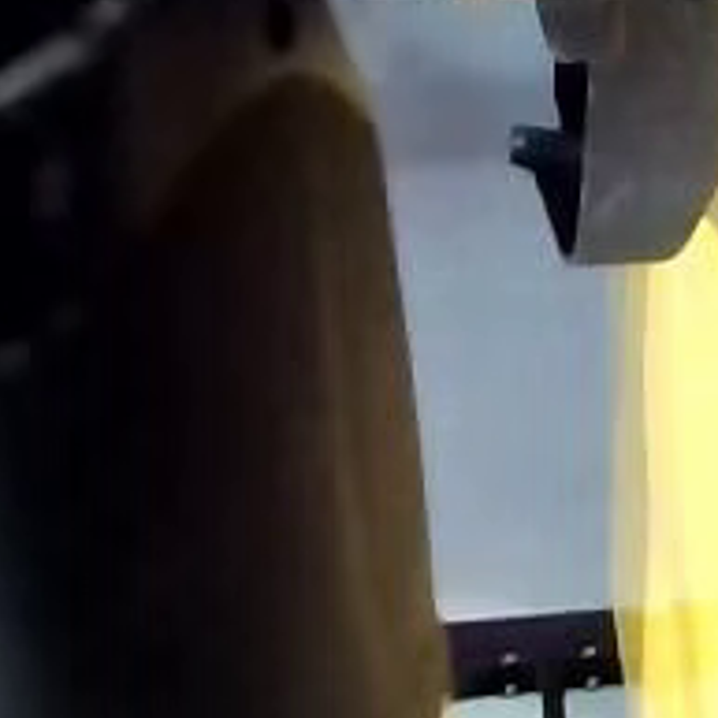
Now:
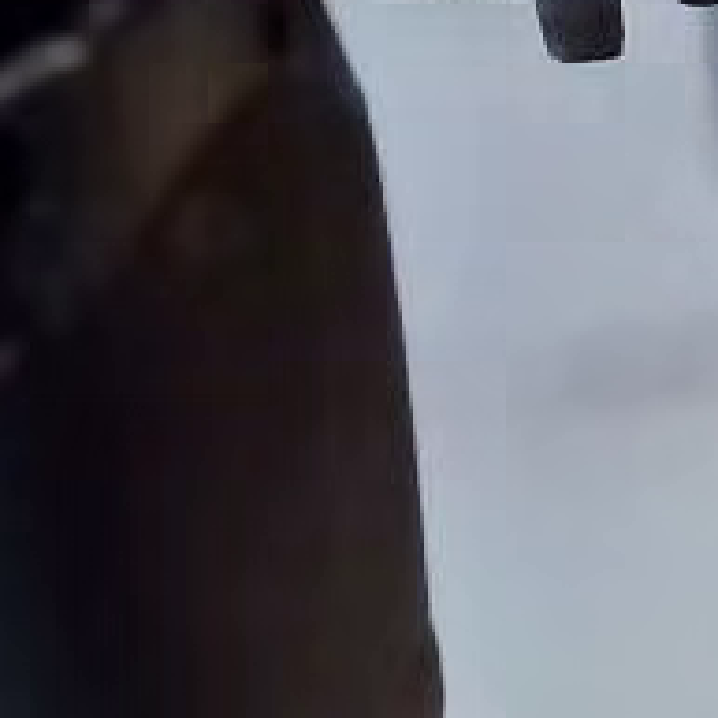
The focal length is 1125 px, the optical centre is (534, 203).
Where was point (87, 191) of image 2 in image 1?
on the gripper
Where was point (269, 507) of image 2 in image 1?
on the gripper
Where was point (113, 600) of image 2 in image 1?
on the gripper
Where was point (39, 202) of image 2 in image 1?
on the gripper
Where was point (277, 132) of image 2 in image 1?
on the gripper
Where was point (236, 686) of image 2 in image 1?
on the gripper
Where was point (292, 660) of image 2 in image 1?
on the gripper
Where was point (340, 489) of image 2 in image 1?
on the gripper
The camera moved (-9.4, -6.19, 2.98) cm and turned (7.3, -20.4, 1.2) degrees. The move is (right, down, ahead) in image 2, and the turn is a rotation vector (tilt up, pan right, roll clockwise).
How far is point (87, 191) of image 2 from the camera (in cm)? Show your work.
In image 1: it moves with the camera, so can't triangulate
Depth ≈ 4.7 cm
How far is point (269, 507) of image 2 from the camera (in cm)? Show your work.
In image 1: it moves with the camera, so can't triangulate
Depth ≈ 6.1 cm
